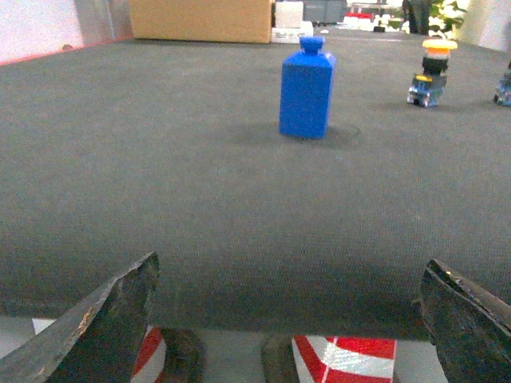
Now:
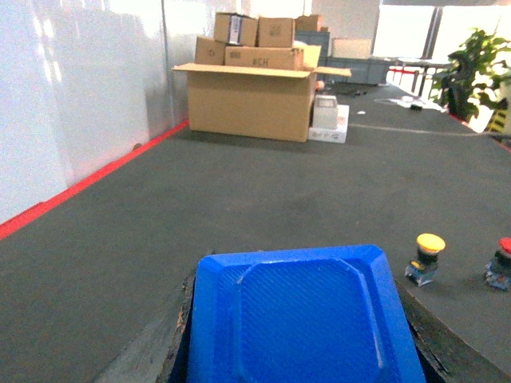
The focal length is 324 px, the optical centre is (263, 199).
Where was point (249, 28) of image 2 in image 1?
out of view
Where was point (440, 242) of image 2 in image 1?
[450, 43]
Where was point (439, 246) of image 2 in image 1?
[450, 45]
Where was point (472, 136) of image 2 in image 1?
hidden
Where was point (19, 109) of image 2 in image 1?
out of view
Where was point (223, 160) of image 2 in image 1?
[175, 52]
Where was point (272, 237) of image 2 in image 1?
[241, 87]
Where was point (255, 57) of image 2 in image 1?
out of view
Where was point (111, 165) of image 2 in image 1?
[31, 56]
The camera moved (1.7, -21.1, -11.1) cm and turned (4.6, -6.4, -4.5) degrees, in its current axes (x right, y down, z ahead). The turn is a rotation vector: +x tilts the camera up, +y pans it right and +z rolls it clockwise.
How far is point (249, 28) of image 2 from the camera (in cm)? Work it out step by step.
In image 1: out of view, so can't triangulate
Depth by eye ~ 114.1 cm
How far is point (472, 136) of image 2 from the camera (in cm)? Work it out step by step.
In image 1: hidden, so can't triangulate
Depth by eye ~ 139.5 cm
